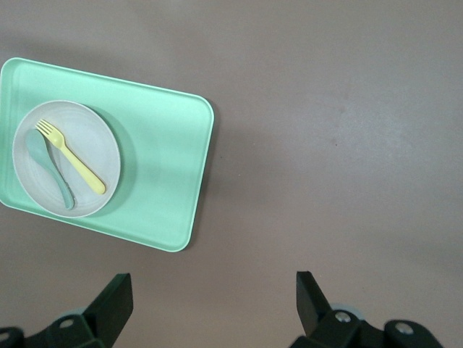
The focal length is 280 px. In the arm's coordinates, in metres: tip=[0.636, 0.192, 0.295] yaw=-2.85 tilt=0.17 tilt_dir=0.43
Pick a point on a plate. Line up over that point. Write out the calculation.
Plate: pixel (94, 138)
Going straight down, the gripper lands at: (255, 186)
Error right in the picture ~ -0.273 m
Error up in the picture ~ 0.083 m
Picture right, in the arm's axes = (cos(yaw), sin(yaw)) = (cos(-2.85), sin(-2.85)) = (-0.958, -0.287)
Picture up, in the arm's axes = (-sin(yaw), cos(yaw)) = (0.287, -0.958)
Move = error right * picture right + error up * picture up = -0.273 * (-0.958, -0.287) + 0.083 * (0.287, -0.958) = (0.285, -0.001) m
Target = tip + move = (0.636, 0.192) + (0.285, -0.001) = (0.921, 0.191) m
Distance to move = sqrt(0.285**2 + (-0.001)**2) = 0.285 m
Lined up before the move (within 0.02 m)? 0.285 >= 0.02, so no
